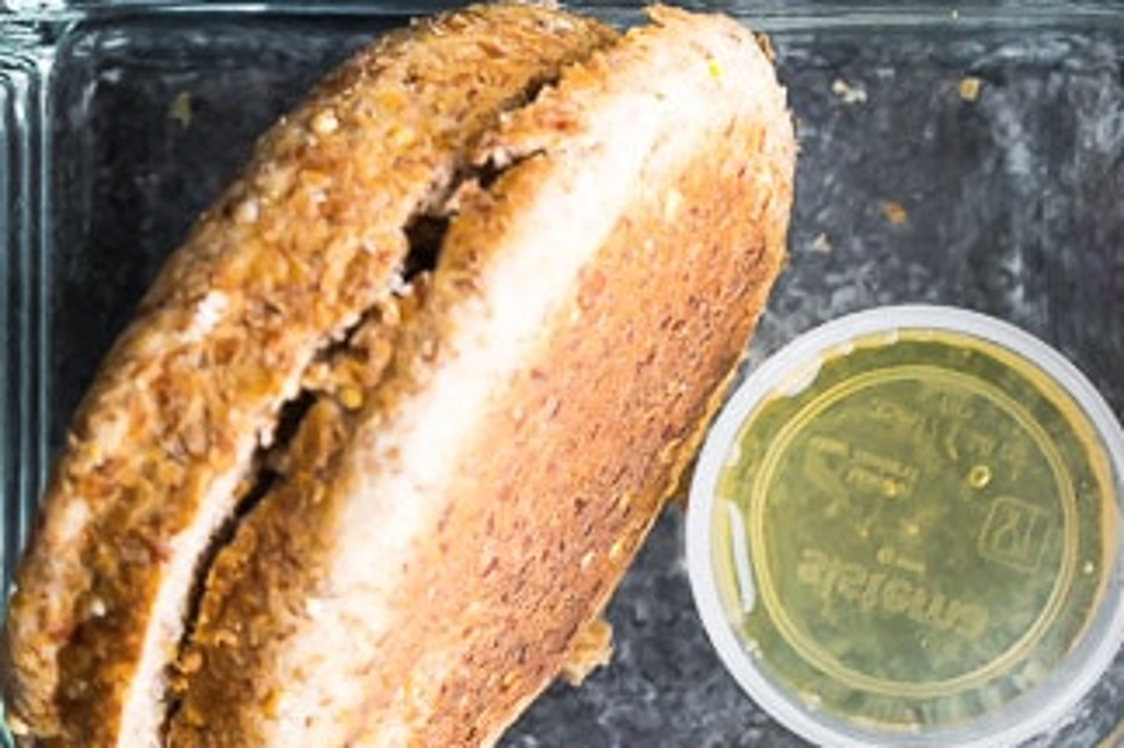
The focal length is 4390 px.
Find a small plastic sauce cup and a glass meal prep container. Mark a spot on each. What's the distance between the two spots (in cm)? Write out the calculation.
Small plastic sauce cup: pixel (916, 537), depth ≈ 49.0 cm
Glass meal prep container: pixel (885, 74), depth ≈ 49.8 cm
Offset across the image ≈ 5.1 cm
Depth offset = 49.8 − 49.0 = 0.8 cm
Distance = √(offset across the image² + depth offset²) = √(5.1² + 0.8²) = 5.2 cm
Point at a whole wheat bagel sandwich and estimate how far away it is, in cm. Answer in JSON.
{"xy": [398, 422], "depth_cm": 42.7}
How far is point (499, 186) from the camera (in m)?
0.437
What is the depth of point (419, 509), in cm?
43.0
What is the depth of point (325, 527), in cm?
42.8
